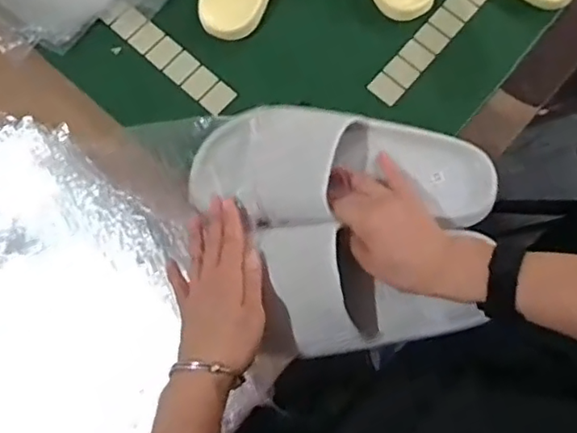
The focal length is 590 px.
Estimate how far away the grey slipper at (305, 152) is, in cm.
54.3
